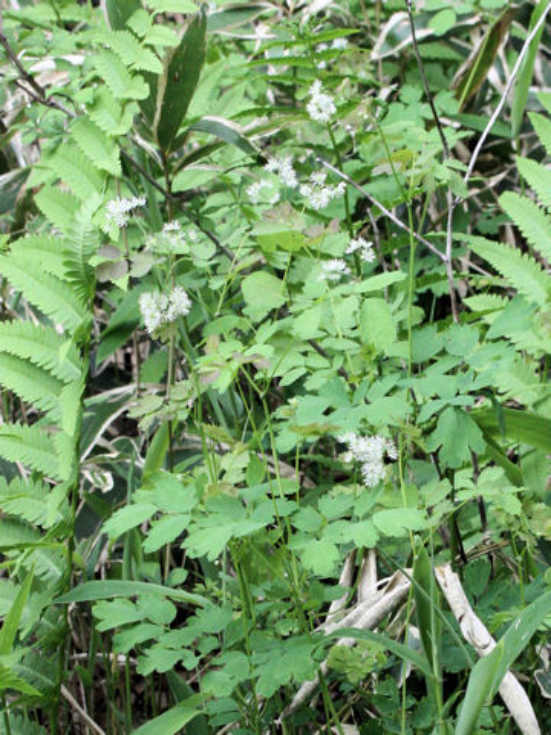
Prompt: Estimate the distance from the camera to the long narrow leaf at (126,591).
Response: About 4.6 ft

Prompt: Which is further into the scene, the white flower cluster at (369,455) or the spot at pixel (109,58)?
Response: The spot at pixel (109,58)

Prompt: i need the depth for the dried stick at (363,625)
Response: About 4.7 ft

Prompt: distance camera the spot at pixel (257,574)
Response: About 4.8 ft

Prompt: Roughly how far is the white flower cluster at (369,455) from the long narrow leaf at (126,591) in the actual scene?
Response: About 0.9 ft

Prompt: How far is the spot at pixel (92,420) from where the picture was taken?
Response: About 5.9 ft

